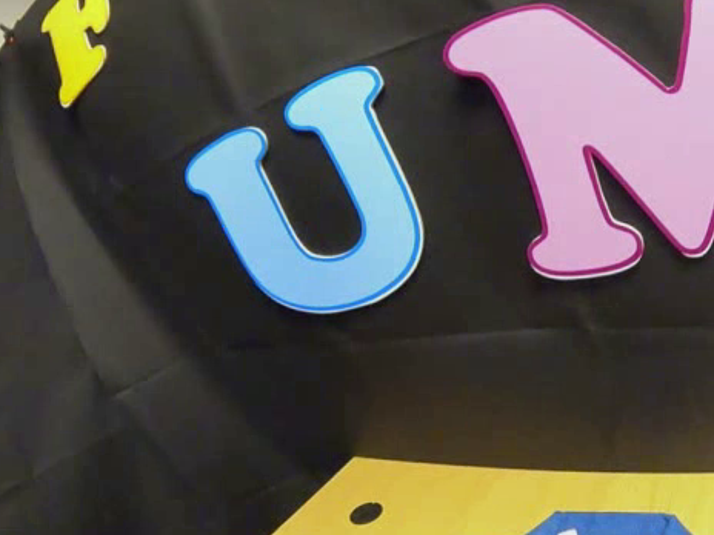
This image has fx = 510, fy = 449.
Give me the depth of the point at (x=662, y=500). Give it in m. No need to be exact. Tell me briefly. 0.45 m from the camera.
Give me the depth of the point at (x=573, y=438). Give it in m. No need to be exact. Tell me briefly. 0.56 m from the camera.
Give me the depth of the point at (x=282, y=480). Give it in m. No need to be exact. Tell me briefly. 0.97 m from the camera.
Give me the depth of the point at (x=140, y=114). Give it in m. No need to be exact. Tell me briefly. 0.70 m from the camera.
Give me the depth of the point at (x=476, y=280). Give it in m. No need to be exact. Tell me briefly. 0.54 m from the camera.
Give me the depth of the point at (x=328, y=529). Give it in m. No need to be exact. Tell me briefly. 0.65 m from the camera.
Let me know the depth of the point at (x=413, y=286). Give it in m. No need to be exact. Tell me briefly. Roughly 0.59 m.
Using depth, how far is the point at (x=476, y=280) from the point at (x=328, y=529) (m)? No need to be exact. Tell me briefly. About 0.48 m, straight-line.
